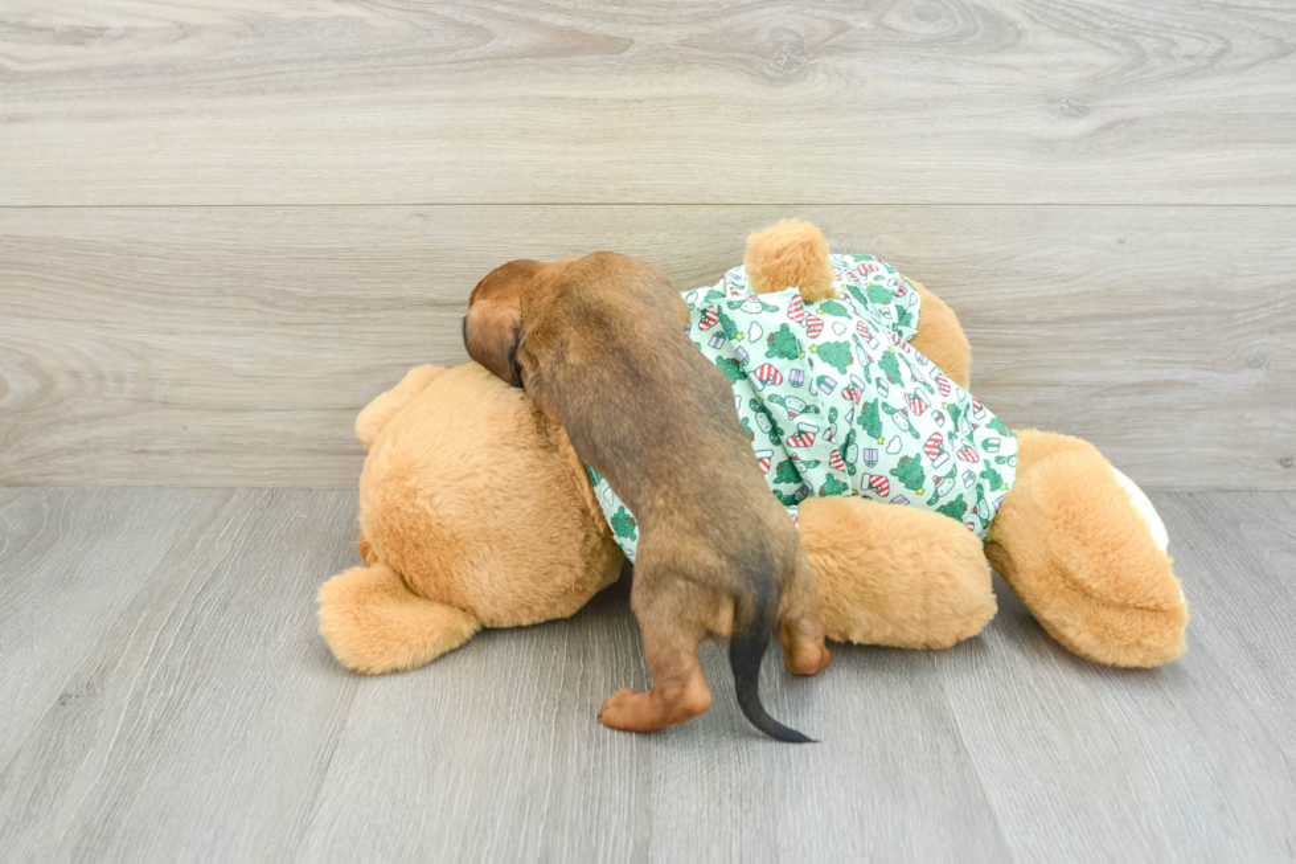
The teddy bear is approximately 22cm in width.
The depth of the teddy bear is 60cm.
